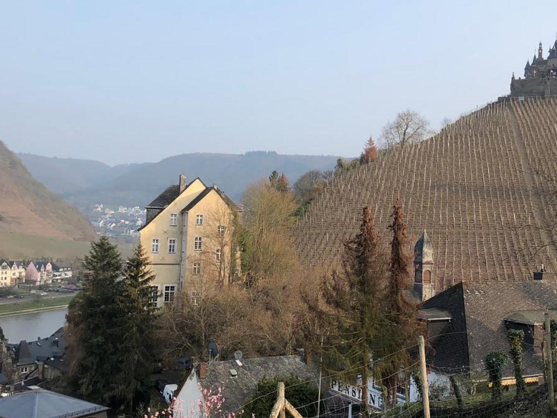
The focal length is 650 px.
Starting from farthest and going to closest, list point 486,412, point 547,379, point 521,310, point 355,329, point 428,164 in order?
point 428,164 → point 521,310 → point 355,329 → point 486,412 → point 547,379

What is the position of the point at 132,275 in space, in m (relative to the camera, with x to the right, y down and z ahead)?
(-8.64, 3.95, 39.32)

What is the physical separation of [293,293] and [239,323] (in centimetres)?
403

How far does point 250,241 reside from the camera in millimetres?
46958

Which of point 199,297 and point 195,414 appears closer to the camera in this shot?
point 195,414

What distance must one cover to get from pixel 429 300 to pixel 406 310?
8039 mm

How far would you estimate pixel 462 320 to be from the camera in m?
26.8

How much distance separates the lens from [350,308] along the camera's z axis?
78.2 ft

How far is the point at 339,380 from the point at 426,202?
43.1 meters

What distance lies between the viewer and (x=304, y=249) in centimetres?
5748

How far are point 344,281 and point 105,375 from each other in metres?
17.7

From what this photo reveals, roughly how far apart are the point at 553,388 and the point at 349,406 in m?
15.6

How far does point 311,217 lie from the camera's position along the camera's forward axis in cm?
6592

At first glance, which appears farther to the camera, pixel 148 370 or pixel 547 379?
pixel 148 370

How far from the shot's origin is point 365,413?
65.4 feet

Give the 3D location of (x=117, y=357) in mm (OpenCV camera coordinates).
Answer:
(-8889, 8270, 37048)

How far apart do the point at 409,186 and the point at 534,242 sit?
19767mm

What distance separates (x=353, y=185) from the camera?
73082 mm

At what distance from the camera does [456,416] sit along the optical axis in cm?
1396

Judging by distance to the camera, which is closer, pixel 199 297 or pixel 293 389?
pixel 293 389

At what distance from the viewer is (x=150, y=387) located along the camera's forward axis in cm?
3779

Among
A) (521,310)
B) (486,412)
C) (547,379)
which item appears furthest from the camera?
(521,310)

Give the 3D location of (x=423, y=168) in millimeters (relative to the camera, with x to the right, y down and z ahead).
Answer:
(17217, -4793, 75629)
